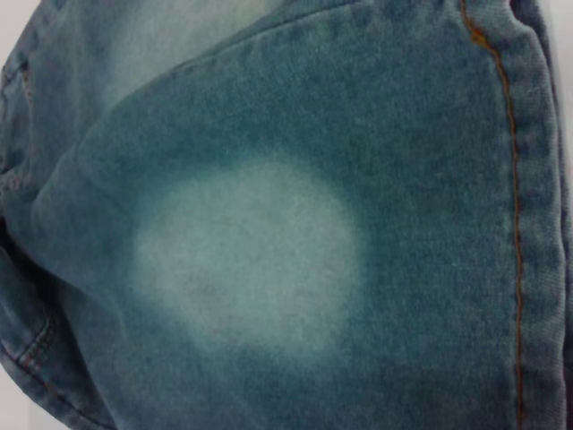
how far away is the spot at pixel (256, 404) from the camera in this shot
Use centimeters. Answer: 25.2 cm
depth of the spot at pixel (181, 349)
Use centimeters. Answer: 29.6 cm
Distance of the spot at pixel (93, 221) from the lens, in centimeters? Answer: 33.9 cm
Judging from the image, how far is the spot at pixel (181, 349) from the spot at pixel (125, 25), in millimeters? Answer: 194 mm
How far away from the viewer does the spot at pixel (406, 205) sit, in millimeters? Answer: 191 mm
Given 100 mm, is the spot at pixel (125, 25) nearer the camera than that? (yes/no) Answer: no
